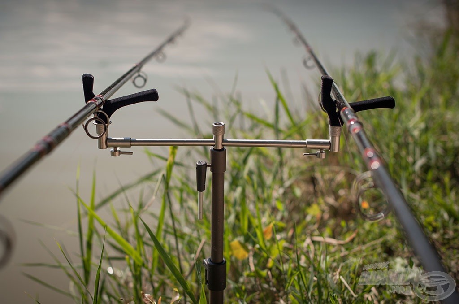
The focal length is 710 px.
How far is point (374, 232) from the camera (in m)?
1.096
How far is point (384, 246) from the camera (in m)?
1.068
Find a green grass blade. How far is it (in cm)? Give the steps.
Pixel: (164, 201)
Opposite edges: (153, 272), (173, 146)
Apparent span = √((173 − 153)² + (272 − 146)²) = 128 px
Actual span ≈ 15.9 cm
Distance = focal length × actual span / apparent span = 710 × 15.9 / 128 = 88.2 cm
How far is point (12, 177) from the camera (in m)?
0.493
